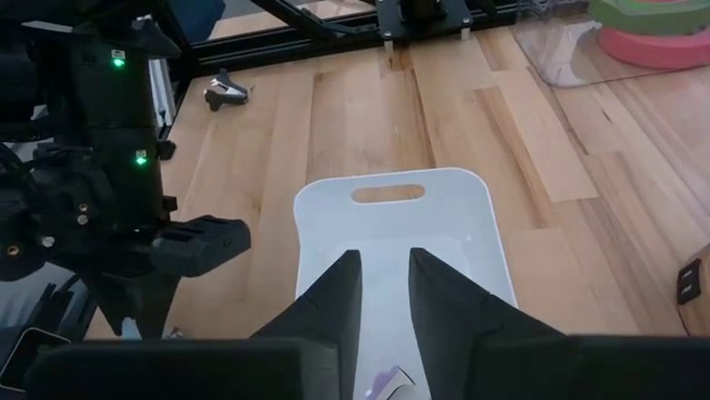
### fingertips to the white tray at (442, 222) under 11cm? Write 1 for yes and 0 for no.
0

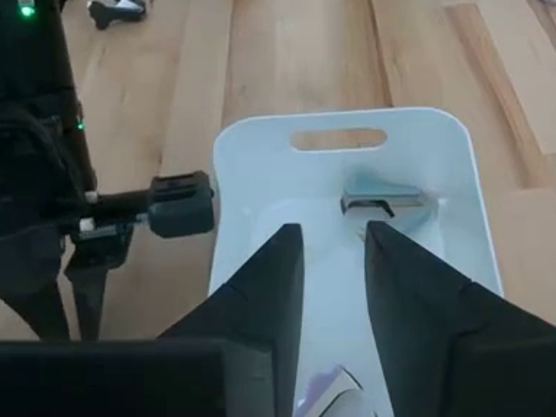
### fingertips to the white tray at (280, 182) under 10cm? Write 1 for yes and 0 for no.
0

